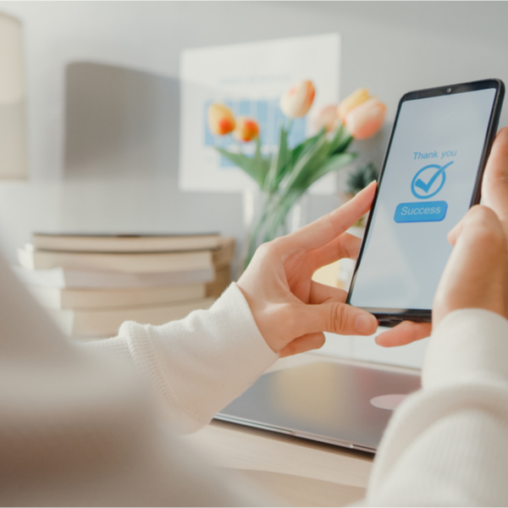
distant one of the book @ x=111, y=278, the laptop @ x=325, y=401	The book.
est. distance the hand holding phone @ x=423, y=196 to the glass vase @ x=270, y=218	29.7 cm.
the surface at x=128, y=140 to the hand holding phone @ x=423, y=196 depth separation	42.8 cm.
